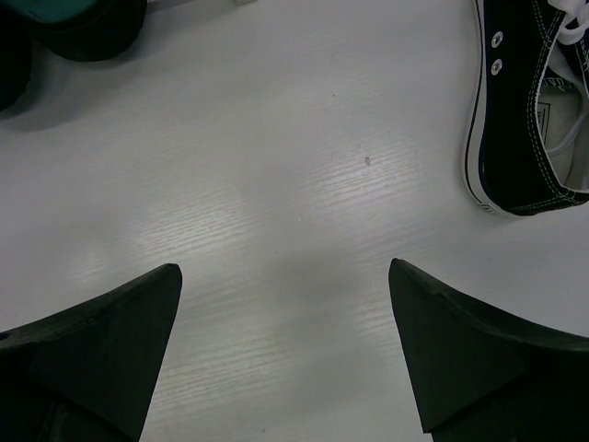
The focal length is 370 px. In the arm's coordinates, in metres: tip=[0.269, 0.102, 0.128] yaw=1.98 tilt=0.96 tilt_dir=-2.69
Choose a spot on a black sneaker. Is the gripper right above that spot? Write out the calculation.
Black sneaker: pixel (526, 165)
Spot straight below the gripper: (297, 264)
Offset right in the picture ≈ 0.125 m
Offset up in the picture ≈ 0.053 m
Picture right, in the arm's axes = (cos(yaw), sin(yaw)) = (cos(1.98), sin(1.98)) = (-0.398, 0.917)
Picture up, in the arm's axes = (-sin(yaw), cos(yaw)) = (-0.917, -0.398)
Move = offset right * picture right + offset up * picture up = 0.125 * (-0.398, 0.917) + 0.053 * (-0.917, -0.398) = (-0.098, 0.094) m
New position = tip + move = (0.269, 0.102) + (-0.098, 0.094) = (0.171, 0.196) m
Distance to move = sqrt((-0.098)^2 + 0.094^2) = 0.136 m
Lined up (within 0.02 m)? 0.136 >= 0.02, so no
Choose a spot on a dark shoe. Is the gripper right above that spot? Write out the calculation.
Dark shoe: pixel (88, 29)
Spot straight below the gripper: (297, 264)
Offset right in the picture ≈ -0.114 m
Offset up in the picture ≈ 0.136 m
Picture right, in the arm's axes = (cos(yaw), sin(yaw)) = (cos(1.98), sin(1.98)) = (-0.398, 0.917)
Picture up, in the arm's axes = (-sin(yaw), cos(yaw)) = (-0.917, -0.398)
Move = offset right * picture right + offset up * picture up = -0.114 * (-0.398, 0.917) + 0.136 * (-0.917, -0.398) = (-0.079, -0.159) m
New position = tip + move = (0.269, 0.102) + (-0.079, -0.159) = (0.190, -0.057) m
Distance to move = sqrt((-0.079)^2 + (-0.159)^2) = 0.178 m
Lined up (within 0.02 m)? 0.178 >= 0.02, so no
